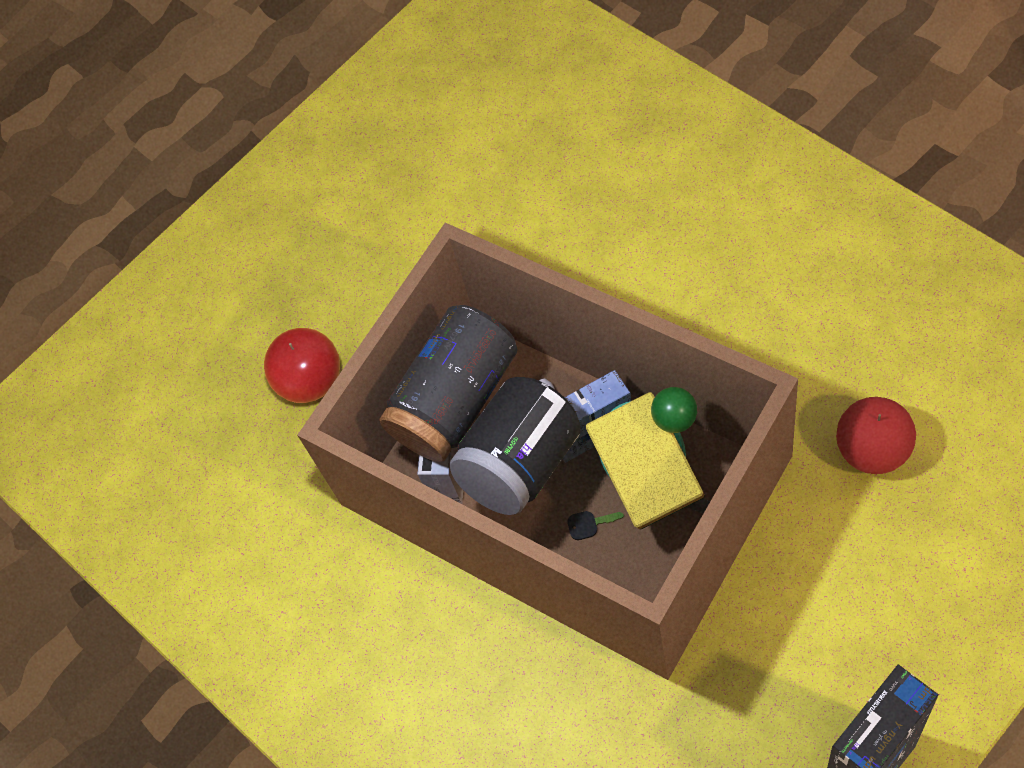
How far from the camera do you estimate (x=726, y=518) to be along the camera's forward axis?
4.242ft

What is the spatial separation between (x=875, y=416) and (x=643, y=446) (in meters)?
0.225

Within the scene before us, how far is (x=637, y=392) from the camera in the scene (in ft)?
4.932

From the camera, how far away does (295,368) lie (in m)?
1.509

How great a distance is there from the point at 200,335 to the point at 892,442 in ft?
2.468

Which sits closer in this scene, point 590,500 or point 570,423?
point 570,423

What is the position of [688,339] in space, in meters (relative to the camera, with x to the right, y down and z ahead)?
(0.162, -0.041, 1.347)

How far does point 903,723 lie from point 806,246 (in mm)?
587

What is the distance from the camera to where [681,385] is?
4.688 feet

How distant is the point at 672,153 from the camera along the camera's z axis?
164.9cm

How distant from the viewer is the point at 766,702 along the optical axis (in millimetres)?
1356

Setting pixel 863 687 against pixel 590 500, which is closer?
pixel 863 687

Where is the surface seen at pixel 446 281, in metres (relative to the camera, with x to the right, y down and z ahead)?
(-0.066, -0.103, 1.470)

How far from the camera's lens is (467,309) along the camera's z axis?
55.05 inches

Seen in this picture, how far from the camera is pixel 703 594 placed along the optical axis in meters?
1.351

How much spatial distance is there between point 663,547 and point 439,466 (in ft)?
0.765

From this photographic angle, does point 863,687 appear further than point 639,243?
No

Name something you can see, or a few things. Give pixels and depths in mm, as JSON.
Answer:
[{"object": "ball", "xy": [674, 410], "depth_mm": 1337}, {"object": "jar", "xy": [515, 445], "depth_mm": 1329}]
